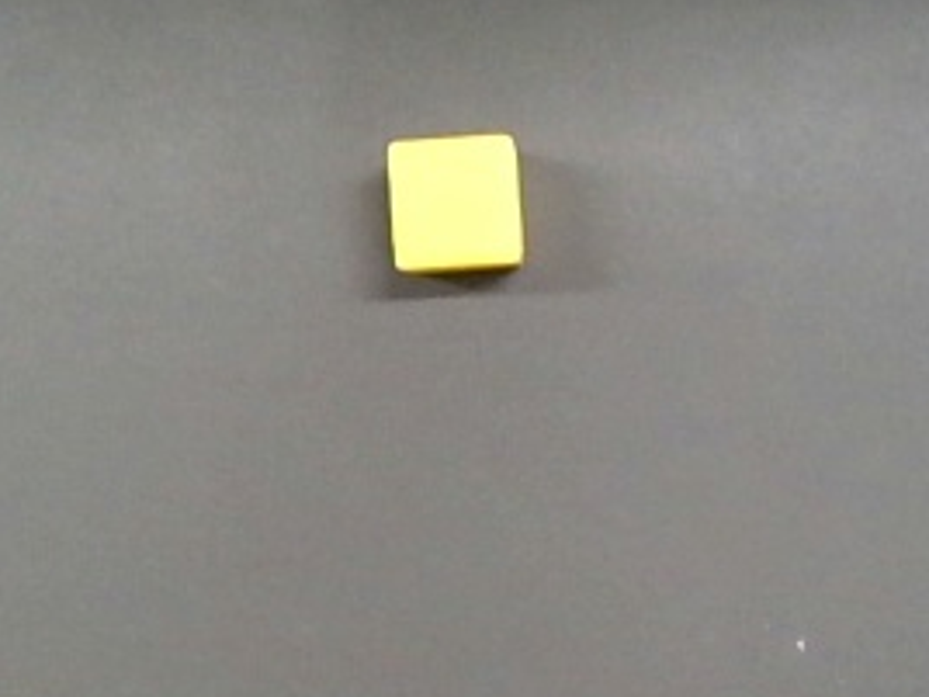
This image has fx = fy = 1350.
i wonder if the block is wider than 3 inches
no
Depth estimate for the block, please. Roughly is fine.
21 inches
